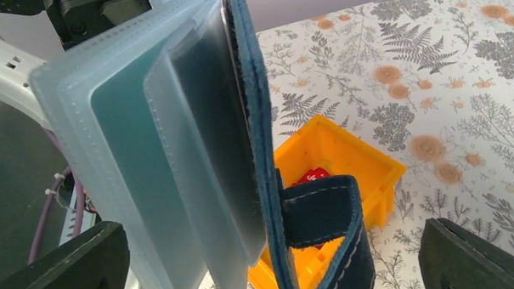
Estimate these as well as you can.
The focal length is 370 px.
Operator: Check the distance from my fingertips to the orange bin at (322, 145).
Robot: I estimate 14 in.
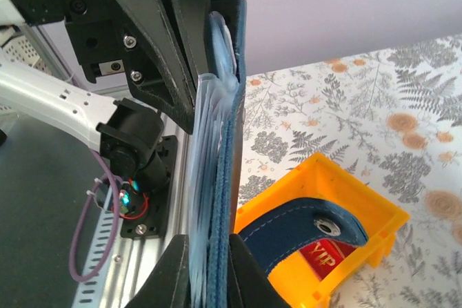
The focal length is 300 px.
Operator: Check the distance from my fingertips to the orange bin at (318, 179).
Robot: I estimate 12 in.
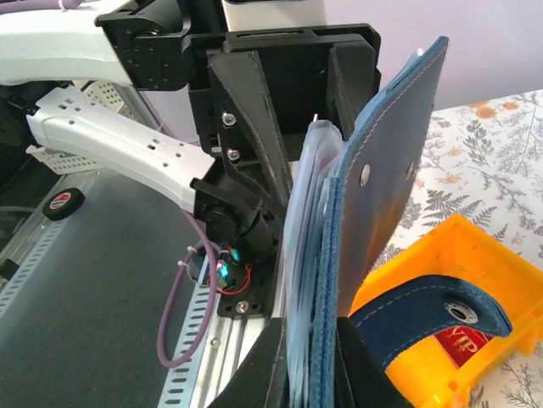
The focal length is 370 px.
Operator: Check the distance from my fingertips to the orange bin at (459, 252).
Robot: I estimate 13 in.
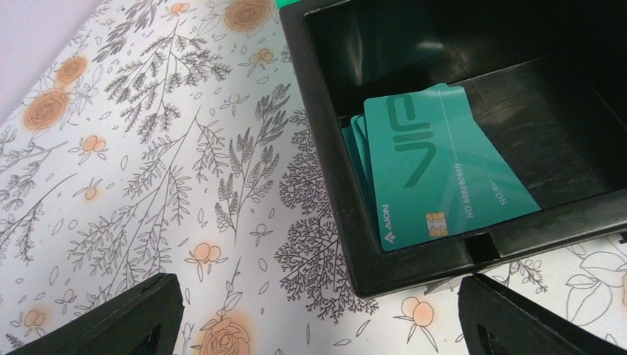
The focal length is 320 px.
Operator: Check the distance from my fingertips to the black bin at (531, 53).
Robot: I estimate 7 in.
